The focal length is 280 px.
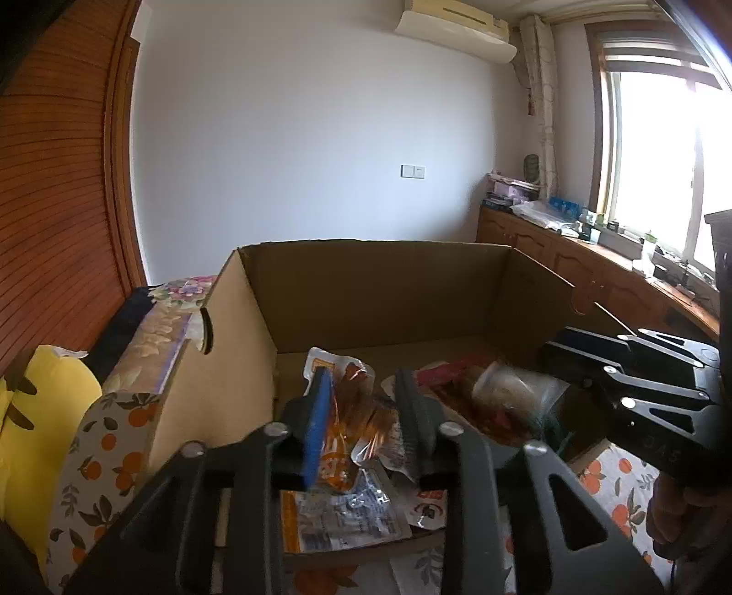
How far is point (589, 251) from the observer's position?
106.0 centimetres

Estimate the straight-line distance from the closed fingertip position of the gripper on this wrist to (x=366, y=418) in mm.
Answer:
86

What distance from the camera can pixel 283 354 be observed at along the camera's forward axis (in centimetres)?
29.8

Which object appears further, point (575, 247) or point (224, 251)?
point (224, 251)

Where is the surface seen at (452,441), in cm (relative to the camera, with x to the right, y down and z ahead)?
(2.4, 3.8, 6.8)

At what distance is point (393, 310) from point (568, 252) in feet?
4.66

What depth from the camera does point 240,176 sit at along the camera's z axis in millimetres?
1499

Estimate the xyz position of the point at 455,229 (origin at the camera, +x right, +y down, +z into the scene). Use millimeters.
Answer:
(682, -559, 1997)

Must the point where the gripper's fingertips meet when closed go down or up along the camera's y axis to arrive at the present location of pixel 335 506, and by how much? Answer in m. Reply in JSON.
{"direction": "down", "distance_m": 0.085}

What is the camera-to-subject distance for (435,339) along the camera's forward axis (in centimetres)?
33.8

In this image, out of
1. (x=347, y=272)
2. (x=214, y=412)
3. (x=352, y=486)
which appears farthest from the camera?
(x=347, y=272)

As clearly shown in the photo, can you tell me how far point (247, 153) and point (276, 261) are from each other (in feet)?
5.30

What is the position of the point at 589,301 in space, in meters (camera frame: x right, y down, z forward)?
(1.140, -0.011, 1.089)

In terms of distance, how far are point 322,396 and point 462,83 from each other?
2.21m

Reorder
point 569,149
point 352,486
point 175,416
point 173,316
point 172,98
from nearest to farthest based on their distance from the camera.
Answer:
point 175,416 < point 352,486 < point 173,316 < point 172,98 < point 569,149

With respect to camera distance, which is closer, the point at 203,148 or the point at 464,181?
the point at 203,148

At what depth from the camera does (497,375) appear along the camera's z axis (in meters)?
0.17

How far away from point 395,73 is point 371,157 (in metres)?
0.64

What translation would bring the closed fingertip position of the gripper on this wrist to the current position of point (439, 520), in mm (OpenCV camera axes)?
(49, 107, 8)

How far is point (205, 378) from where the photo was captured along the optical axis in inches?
4.99

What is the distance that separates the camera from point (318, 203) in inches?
67.07

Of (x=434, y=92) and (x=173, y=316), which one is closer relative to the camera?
(x=173, y=316)

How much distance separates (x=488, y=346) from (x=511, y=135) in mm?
2178

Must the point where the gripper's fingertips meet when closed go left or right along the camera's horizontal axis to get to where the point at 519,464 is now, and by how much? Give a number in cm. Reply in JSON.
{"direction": "right", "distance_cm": 4.2}

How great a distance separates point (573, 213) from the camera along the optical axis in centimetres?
135.4

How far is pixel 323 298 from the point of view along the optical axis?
0.911 feet

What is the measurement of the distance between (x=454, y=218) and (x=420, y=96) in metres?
0.93
